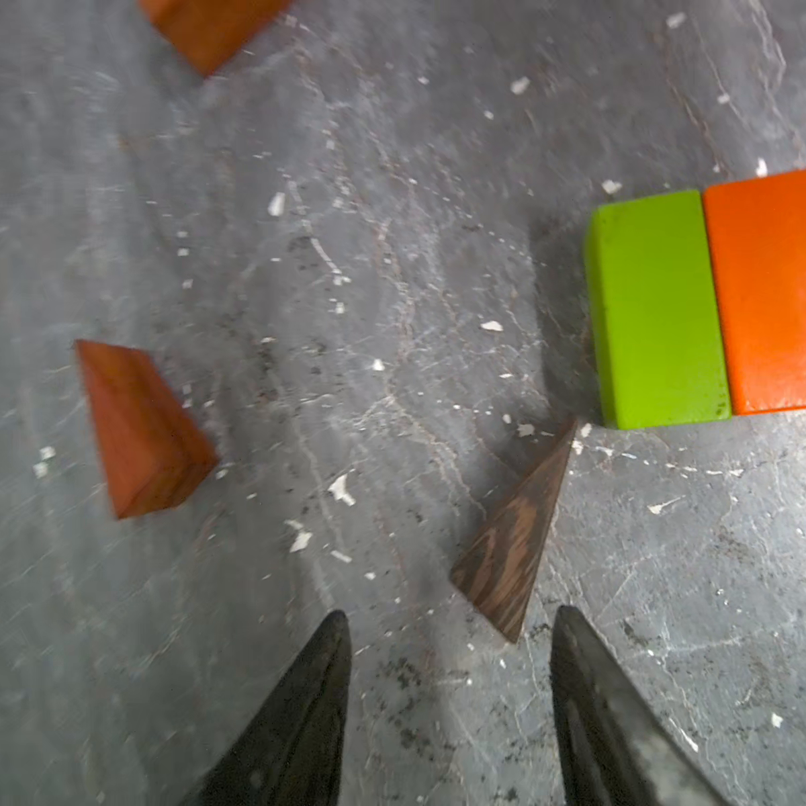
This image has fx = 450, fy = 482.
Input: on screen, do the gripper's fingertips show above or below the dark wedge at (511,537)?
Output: The gripper's fingertips appear below the dark wedge at (511,537) in the photo.
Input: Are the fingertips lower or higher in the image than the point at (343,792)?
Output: In the image, the fingertips appear higher than the point at (343,792).
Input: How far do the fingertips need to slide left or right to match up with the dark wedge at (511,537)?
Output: It comes to 0.017 meters right.
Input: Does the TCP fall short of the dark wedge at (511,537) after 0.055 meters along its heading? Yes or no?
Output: no
